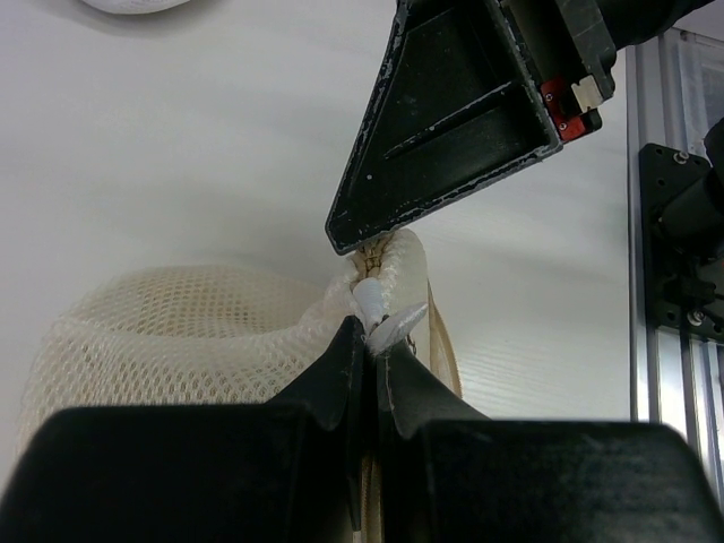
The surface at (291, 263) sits 34 centimetres from the camera.
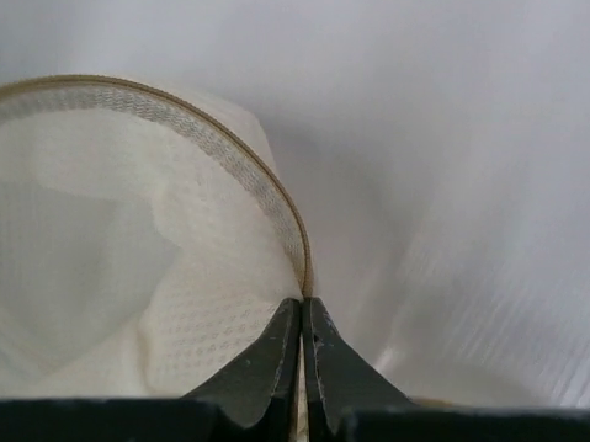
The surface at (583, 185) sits 18 centimetres from the camera.
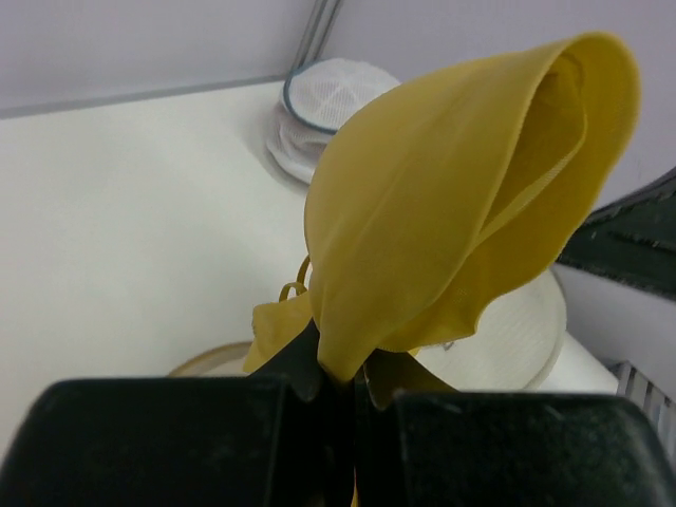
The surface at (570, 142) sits 9 centimetres from the camera.
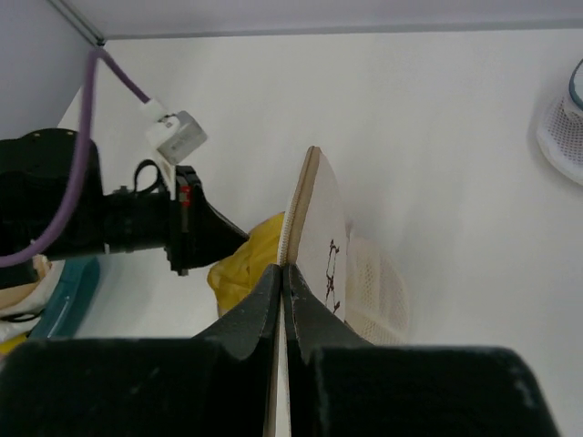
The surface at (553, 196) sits 41 centimetres from the camera.
